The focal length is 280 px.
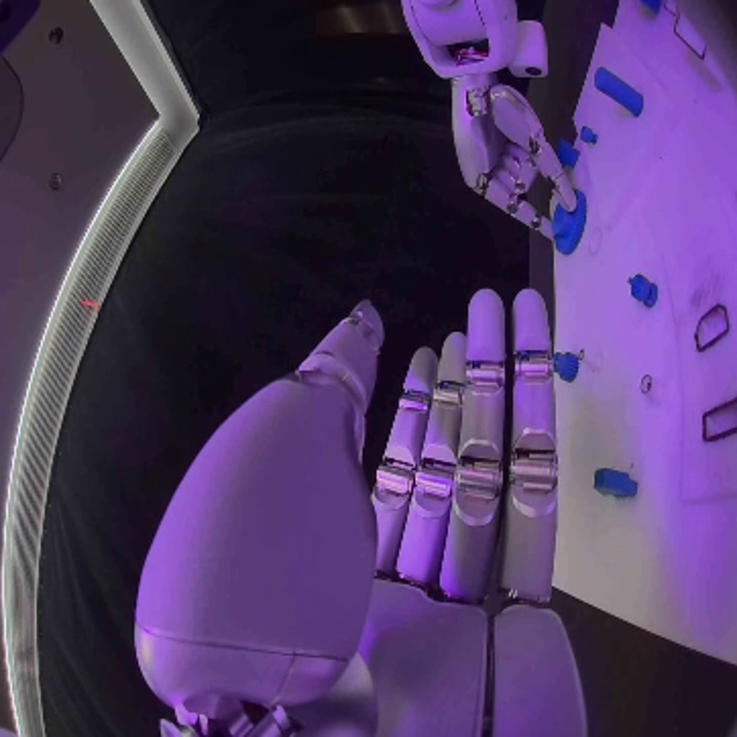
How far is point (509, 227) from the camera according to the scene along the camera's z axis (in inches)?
26.71

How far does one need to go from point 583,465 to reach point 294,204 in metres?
0.840

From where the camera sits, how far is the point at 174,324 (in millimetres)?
688

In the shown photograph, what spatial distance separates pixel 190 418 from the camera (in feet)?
1.924

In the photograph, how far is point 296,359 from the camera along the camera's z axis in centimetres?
60.5

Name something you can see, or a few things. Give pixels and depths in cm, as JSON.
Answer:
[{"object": "gear", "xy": [571, 222], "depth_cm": 24.6}]

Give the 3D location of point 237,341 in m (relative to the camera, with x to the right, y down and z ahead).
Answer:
(-0.323, -0.061, 0.638)

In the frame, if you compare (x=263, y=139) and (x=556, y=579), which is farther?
(x=263, y=139)

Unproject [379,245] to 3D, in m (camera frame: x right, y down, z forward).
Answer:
(0.031, -0.250, 0.683)

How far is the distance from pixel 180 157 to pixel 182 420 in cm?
116.8

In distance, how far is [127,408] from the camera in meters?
0.621

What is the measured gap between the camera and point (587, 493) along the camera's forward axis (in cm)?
16.3

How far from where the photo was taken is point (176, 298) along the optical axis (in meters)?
0.721

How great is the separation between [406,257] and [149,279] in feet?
2.836

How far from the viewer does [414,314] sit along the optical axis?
2.011 ft

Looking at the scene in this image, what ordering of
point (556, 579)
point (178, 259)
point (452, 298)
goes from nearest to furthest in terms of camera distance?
point (556, 579) → point (452, 298) → point (178, 259)

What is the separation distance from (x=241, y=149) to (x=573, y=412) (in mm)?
1259

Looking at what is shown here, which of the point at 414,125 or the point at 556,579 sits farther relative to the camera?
the point at 414,125
